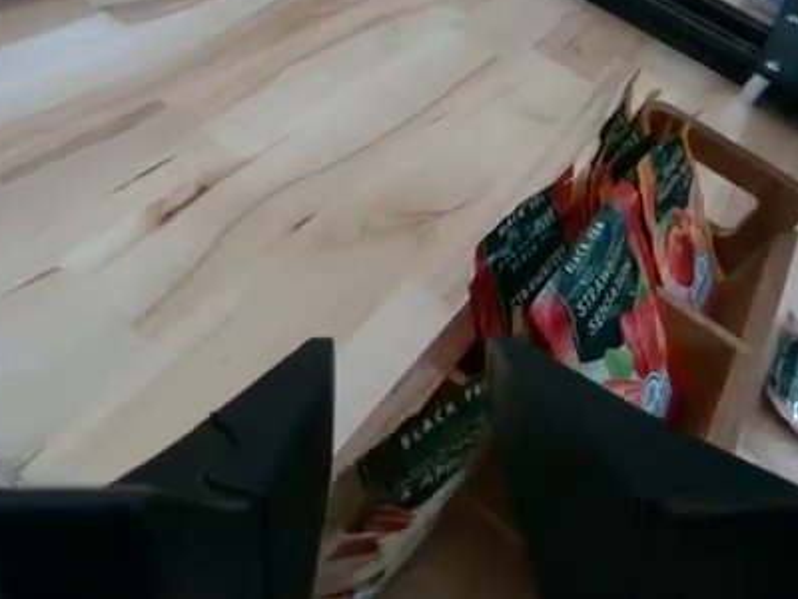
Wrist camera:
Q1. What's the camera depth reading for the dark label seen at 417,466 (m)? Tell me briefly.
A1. Roughly 0.115 m from the viewpoint.

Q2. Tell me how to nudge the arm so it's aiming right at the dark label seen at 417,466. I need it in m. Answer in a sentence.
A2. The offset is 0.001 m to the right and 0.019 m down.

